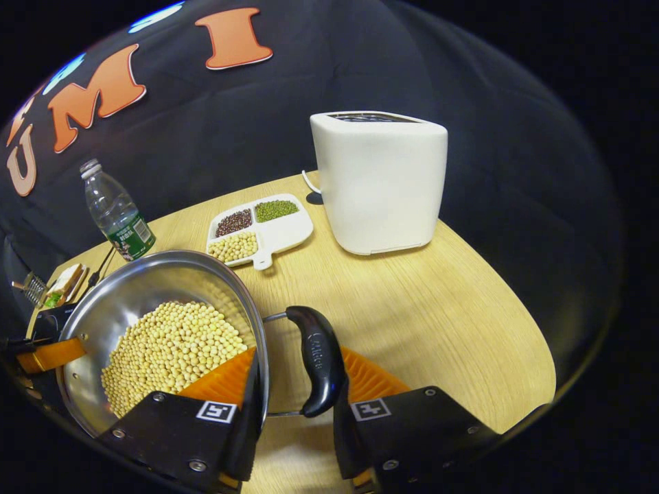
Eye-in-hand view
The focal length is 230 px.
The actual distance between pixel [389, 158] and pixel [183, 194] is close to 556 mm.
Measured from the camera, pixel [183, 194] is 492 mm away.
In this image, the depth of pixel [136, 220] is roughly 203 mm.
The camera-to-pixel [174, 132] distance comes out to 372 mm.
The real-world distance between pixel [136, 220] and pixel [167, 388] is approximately 237 mm.
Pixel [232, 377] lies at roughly 87 mm from the camera.
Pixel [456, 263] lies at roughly 229 mm from the camera.
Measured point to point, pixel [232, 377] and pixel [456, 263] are 251 mm apart.
